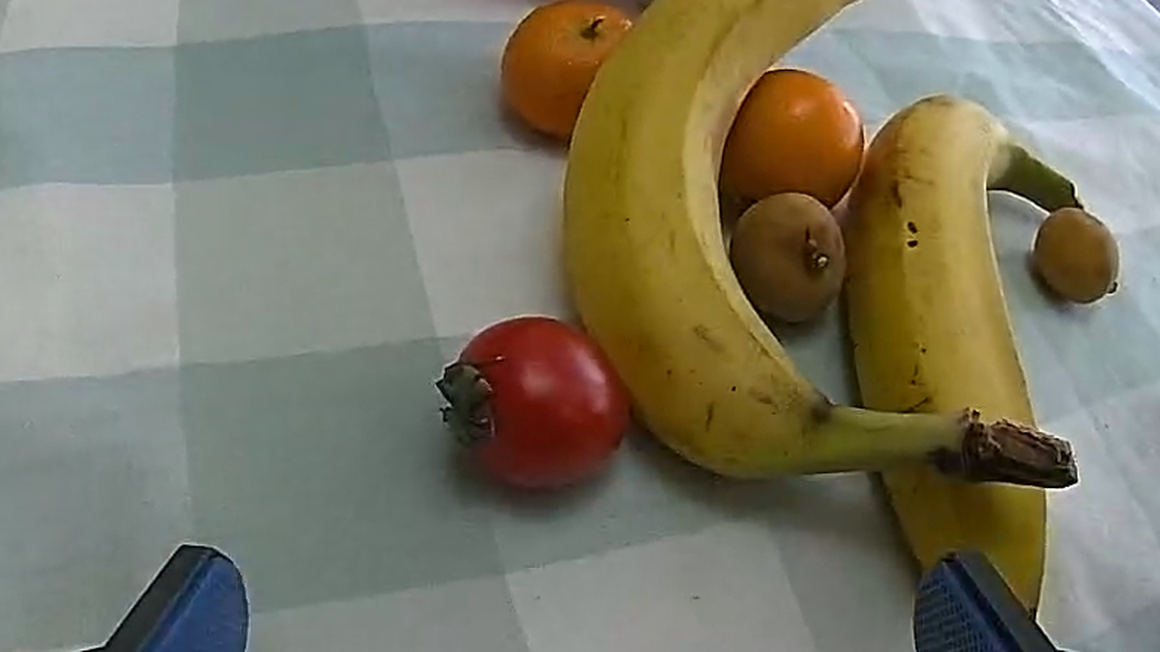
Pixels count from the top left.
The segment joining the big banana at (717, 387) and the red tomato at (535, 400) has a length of 1.4 in.
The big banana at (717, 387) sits 6.9 in from the camera.
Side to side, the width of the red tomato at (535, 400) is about 1.3 in.
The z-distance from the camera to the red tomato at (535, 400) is 6.5 in.
